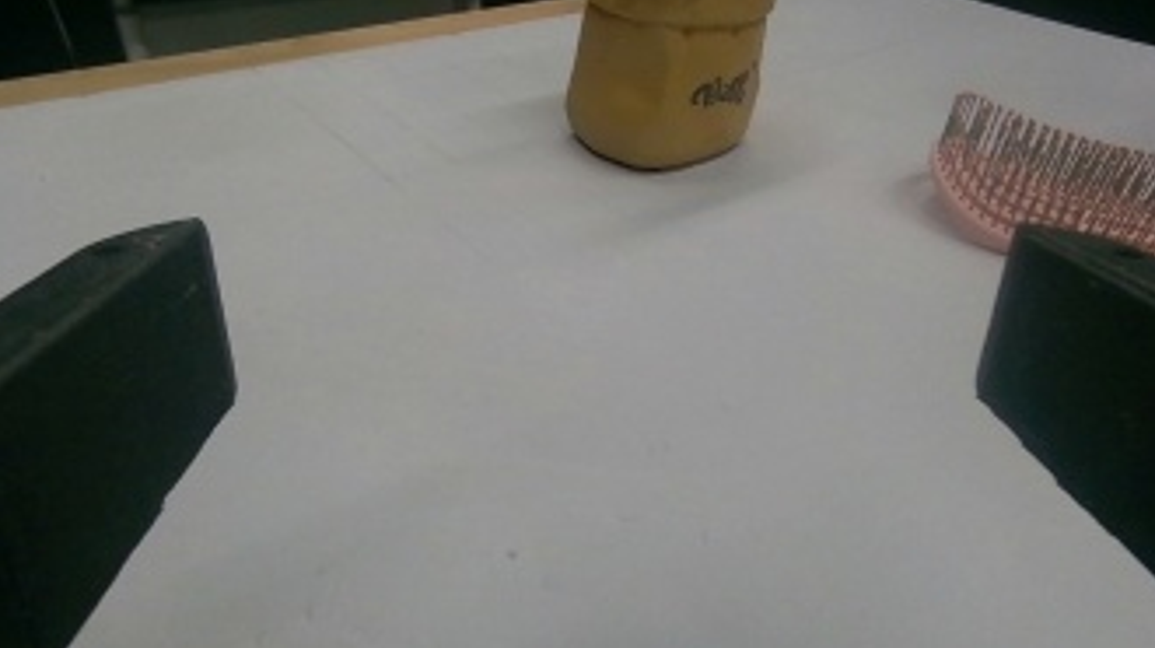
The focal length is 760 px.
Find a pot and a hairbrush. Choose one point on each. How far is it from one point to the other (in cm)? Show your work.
Pot: pixel (670, 47), depth: about 29.2 cm
Hairbrush: pixel (1118, 194), depth: about 28.7 cm
Gap across the image: about 18.0 cm
Depth gap = 29.2 - 28.7 = 0.5 cm
Total distance = sqrt(gap across the image^2 + depth gap^2) = sqrt(18.0^2 + 0.5^2) = 18.0 cm
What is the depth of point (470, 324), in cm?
23.0
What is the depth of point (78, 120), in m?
0.33
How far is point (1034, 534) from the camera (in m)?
0.18
